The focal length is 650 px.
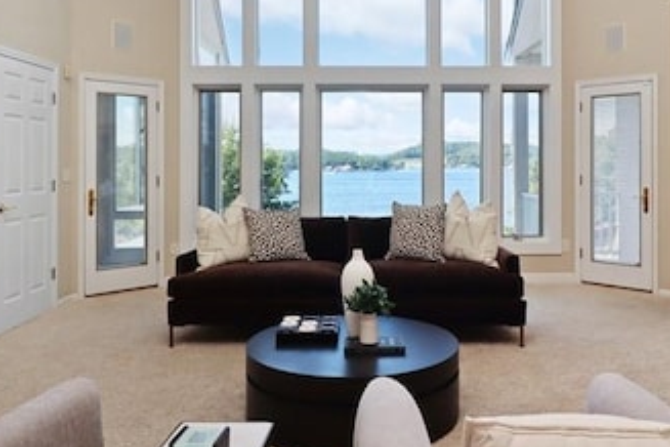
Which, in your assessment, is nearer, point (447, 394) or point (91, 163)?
point (447, 394)

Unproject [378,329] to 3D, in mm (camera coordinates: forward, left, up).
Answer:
(3483, -234, -544)

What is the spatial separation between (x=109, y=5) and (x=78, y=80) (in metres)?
0.84

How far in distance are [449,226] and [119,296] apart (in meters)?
3.30

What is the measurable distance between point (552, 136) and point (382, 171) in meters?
1.84

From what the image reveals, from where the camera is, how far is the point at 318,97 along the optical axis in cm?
677

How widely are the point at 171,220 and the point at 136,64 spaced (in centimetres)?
163

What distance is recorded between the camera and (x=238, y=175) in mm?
6925

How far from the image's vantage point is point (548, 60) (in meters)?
6.60

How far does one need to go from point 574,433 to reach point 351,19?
5979 mm

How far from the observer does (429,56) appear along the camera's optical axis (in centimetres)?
665

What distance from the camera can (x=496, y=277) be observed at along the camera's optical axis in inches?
181

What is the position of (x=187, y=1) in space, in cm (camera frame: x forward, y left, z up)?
(658, 152, 231)

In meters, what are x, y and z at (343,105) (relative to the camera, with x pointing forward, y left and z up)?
(6.86, -0.10, 1.28)

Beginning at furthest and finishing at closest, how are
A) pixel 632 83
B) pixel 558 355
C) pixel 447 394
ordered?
pixel 632 83 > pixel 558 355 > pixel 447 394

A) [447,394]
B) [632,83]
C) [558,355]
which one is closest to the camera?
[447,394]

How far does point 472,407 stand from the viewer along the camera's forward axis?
3499 mm

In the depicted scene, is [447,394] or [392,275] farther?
[392,275]

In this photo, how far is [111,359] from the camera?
173 inches

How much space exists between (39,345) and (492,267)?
3258mm

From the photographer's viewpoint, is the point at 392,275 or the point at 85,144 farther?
the point at 85,144

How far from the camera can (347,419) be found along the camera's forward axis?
115 inches

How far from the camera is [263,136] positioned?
22.6ft
